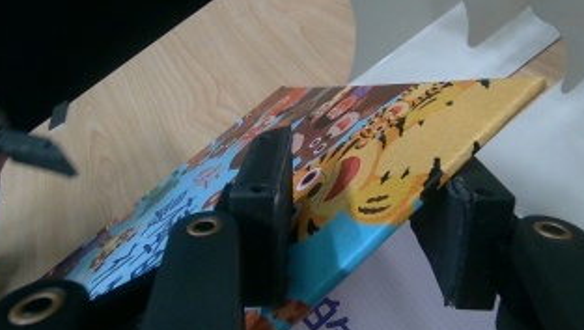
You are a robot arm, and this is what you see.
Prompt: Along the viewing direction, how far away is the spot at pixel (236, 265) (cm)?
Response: about 6.2 centimetres

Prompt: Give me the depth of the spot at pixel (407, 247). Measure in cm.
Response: about 21.1 centimetres

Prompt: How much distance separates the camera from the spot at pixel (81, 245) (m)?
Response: about 0.327 metres

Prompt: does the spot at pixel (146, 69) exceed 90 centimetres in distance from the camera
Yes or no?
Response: no

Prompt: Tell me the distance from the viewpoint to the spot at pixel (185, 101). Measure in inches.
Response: about 15.6 inches

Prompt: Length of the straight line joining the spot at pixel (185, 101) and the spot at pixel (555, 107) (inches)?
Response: about 12.1 inches

